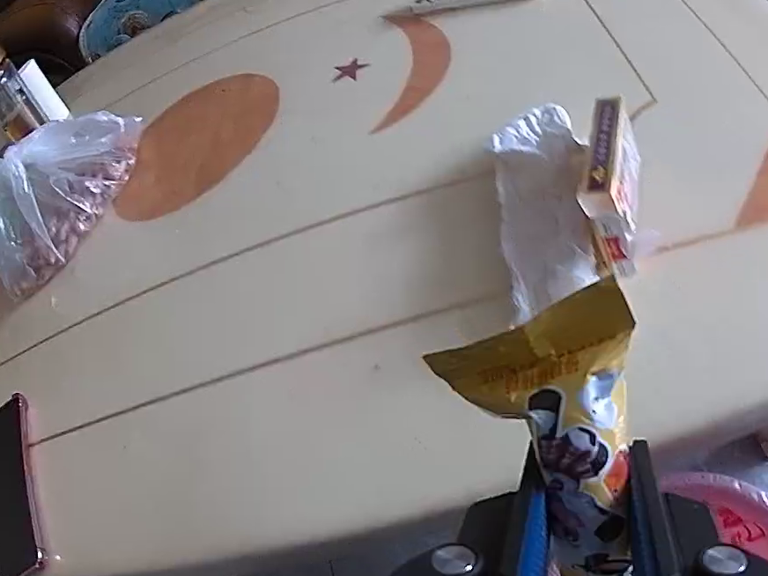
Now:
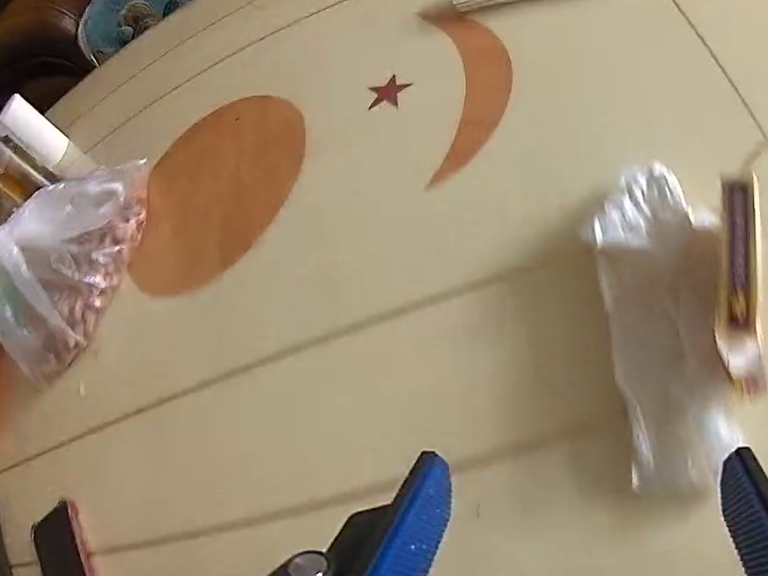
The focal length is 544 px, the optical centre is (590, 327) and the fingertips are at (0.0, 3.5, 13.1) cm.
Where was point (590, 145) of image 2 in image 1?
[506, 103]
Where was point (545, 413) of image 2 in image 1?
[446, 289]
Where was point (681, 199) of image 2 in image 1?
[566, 122]
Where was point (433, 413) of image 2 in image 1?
[352, 292]
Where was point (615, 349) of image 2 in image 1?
[503, 229]
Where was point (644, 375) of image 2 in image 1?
[527, 252]
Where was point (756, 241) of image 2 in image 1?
[620, 138]
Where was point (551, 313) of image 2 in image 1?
[458, 215]
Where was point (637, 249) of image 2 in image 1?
[527, 154]
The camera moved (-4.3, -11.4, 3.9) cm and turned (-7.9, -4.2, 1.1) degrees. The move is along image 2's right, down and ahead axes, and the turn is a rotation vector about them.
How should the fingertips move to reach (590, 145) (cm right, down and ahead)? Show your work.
In image 1: (506, 103)
Lens distortion: too large to triangulate
Estimated depth ≈ 34.5 cm
Right of the camera ≈ 0.0 cm
Down from the camera ≈ -12.0 cm
Offset = (right, down, depth) - fingertips = (0.0, -12.0, 34.5) - (0.0, 3.5, 13.1) = (0.0, -15.5, 21.4) cm
Between the fingers? no
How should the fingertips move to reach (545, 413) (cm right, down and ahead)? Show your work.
In image 1: (446, 289)
Lens distortion: small
Corrected for the turn = (446, 289) rotated by (7.9, 4.2, -1.1) degrees = (484, 216)
Disparity in y = 216 - 413 = -197 px
Pixels from centre = 216 - 327 = -111 px
Depth = (focal length · move down - pixels from centre · move ahead) / disparity = (544 · (-11.4) - (-111) · 3.9) / (-197) = (-6201.6 - (-432.9)) / (-197) = -5768.7 / (-197) = 29.3 cm
Right of the camera = (x - centre x) · depth / focal length = (545 - 590) · 29.3 / 544 = -2.4 cm
Down from the camera = (y - centre y) · depth / focal length = (413 - 327) · 29.3 / 544 = 4.6 cm
Offset = (right, down, depth) - fingertips = (-2.4, 4.6, 29.3) - (0.0, 3.5, 13.1) = (-2.4, 1.1, 16.2) cm
Between the fingers? no
